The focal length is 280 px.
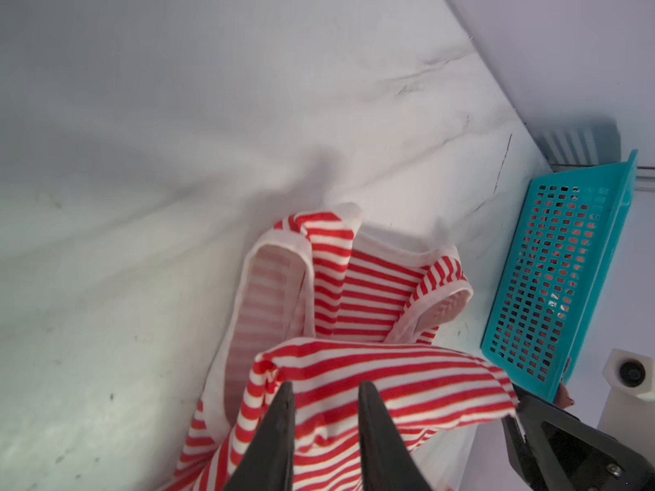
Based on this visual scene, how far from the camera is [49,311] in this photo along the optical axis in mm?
102

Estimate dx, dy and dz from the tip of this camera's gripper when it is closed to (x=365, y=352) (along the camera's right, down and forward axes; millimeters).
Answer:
(17, -3, 34)

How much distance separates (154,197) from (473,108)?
27.5 cm

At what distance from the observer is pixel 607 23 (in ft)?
0.699

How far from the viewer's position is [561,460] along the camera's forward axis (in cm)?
21.3

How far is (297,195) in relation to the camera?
0.515 feet

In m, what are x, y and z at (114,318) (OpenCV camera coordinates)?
(-0.088, 0.028, 0.115)

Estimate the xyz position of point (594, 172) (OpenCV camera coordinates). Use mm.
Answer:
(349, -90, 355)

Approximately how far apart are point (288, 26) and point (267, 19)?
11 millimetres

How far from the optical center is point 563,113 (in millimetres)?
357

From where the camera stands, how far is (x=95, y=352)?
0.375 feet

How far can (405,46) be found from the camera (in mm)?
183

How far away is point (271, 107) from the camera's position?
13.5 centimetres

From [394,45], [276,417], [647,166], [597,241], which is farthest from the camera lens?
[647,166]

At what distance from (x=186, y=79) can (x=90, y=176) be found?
0.049m

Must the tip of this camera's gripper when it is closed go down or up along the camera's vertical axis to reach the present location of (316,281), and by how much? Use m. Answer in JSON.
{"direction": "up", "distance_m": 0.030}

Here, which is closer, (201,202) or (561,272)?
(201,202)

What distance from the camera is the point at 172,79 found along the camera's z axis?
10.8cm

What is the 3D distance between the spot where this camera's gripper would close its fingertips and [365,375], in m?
0.031

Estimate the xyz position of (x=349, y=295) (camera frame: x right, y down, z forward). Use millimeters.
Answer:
(16, 34, 199)

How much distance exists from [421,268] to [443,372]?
0.362ft

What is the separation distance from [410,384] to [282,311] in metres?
0.078

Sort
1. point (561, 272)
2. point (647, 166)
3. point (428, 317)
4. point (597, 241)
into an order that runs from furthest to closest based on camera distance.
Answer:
point (647, 166)
point (561, 272)
point (597, 241)
point (428, 317)

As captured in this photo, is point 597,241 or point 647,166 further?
point 647,166

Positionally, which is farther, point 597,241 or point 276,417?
point 597,241

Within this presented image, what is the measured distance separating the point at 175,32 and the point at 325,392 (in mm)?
142

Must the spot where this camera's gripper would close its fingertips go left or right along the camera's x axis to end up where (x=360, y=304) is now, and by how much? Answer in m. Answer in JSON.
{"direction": "right", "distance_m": 0.025}
